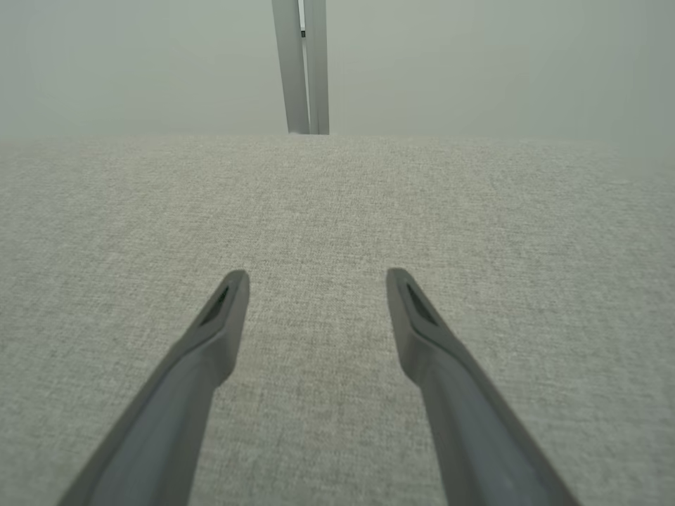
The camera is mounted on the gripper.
- Camera-to-grey upright post at [301, 67] range?
- 53.7 centimetres
- Which is the more distant of the spot at [281, 154] and the spot at [435, 258]?
- the spot at [281, 154]
- How far is the spot at [513, 239] from me, looking through this camera?
- 17.5 centimetres
- Which lies at a shorter distance from the camera: the spot at [43, 466] or the spot at [43, 297]?
- the spot at [43, 466]
- camera to the spot at [73, 407] distance pls
- 11.0 centimetres
- I need to know: is the spot at [582, 488] over 8 centimetres from the camera? Yes or no?
- yes
